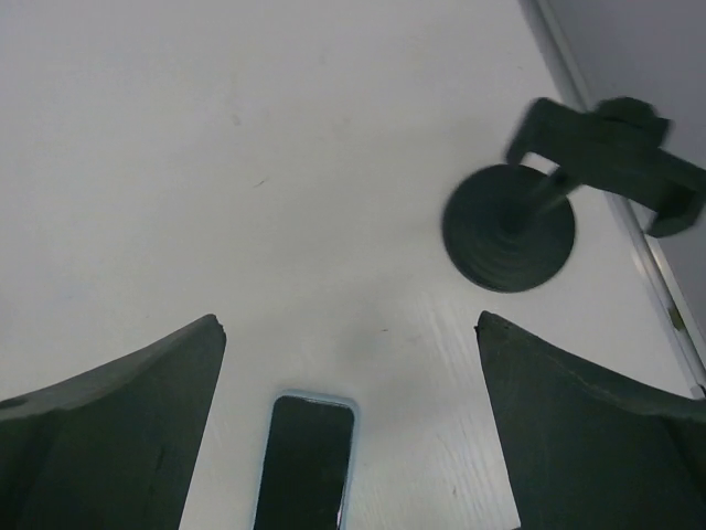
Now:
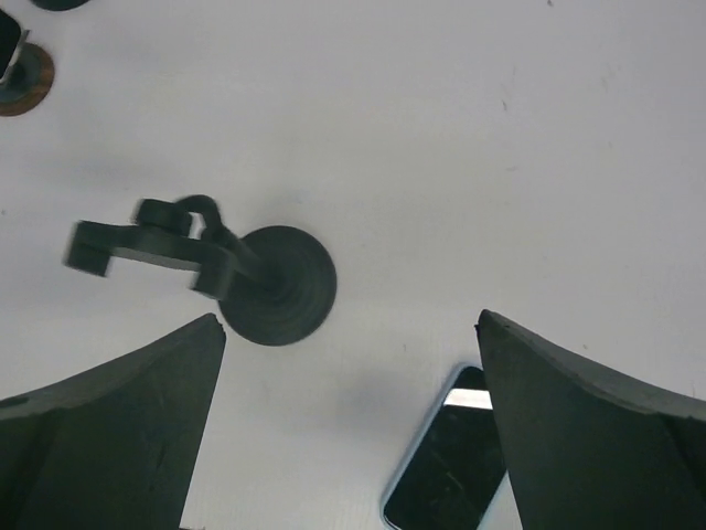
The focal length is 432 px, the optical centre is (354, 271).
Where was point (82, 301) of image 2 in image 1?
out of view
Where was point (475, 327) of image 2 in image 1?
[277, 355]
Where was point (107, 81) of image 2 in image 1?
out of view
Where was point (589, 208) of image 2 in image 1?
[346, 193]
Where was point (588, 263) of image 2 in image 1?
[361, 249]
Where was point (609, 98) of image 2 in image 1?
[332, 75]
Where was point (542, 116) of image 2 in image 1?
[274, 118]
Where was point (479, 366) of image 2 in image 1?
[297, 393]
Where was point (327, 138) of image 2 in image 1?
[75, 221]
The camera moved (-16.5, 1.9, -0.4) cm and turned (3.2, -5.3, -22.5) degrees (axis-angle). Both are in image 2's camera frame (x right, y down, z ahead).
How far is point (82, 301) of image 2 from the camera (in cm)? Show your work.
Same point in image 1: out of view, so can't triangulate
Estimated depth: about 41.7 cm
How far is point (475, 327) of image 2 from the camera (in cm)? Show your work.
Same point in image 1: (277, 355)
Lens distortion: small
Without the rotation = (277, 355) rotated by (-3.2, 5.3, 22.5) degrees = (285, 350)
Disparity in x = 285 - 475 = -190 px
Pixels from centre = 285 - 354 = -69 px
Depth = (focal length * move right - pixels from centre * move ahead) / disparity = (432 * (-16.5) - (-69) * (-0.4)) / (-190) = (-7128 - 27.6) / (-190) = -7155.6 / (-190) = 37.7 cm
